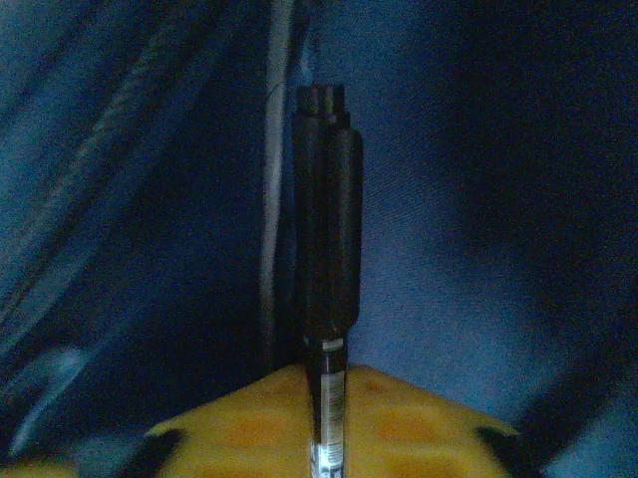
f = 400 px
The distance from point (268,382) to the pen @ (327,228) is 3 cm.
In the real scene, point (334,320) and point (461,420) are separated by 3 cm, point to point.
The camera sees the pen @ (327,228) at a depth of 8 cm.
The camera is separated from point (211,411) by 7 cm.
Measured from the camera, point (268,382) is 8 cm away.
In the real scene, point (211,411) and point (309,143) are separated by 5 cm, point to point.
